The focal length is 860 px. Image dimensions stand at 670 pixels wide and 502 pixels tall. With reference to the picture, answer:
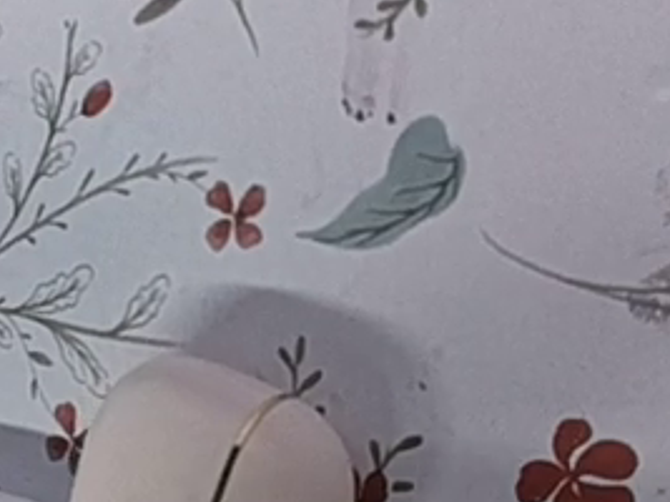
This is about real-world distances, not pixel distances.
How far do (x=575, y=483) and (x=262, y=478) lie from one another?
0.044m

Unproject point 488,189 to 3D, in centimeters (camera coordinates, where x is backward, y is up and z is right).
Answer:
(-12.2, 0.9, 2.2)

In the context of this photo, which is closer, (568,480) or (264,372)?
(568,480)

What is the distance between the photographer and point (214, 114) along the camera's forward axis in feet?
0.468

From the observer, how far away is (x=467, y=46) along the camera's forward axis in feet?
0.408

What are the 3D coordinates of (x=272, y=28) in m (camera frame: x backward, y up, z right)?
(-0.139, 0.037, -0.010)

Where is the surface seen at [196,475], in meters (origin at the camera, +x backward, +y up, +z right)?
(-0.114, -0.031, -0.019)

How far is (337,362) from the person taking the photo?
131mm

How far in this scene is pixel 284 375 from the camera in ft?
0.442

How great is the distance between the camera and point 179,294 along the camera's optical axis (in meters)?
0.144

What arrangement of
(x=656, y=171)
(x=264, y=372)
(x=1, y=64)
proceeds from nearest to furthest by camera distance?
(x=656, y=171) < (x=264, y=372) < (x=1, y=64)

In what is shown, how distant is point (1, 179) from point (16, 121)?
0.012m

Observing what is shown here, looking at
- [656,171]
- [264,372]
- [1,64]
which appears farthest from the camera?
[1,64]

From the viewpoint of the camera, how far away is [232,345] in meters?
0.139

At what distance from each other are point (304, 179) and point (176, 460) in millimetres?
48

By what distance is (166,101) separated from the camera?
5.80 inches

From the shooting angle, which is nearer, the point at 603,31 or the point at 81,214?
the point at 603,31

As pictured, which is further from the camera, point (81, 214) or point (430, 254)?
point (81, 214)

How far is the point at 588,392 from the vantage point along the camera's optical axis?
11.4 cm

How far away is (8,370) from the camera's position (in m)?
0.162

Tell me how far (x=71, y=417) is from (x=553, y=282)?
92 mm

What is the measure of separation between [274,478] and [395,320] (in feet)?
0.100

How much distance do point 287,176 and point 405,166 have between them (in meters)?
0.020
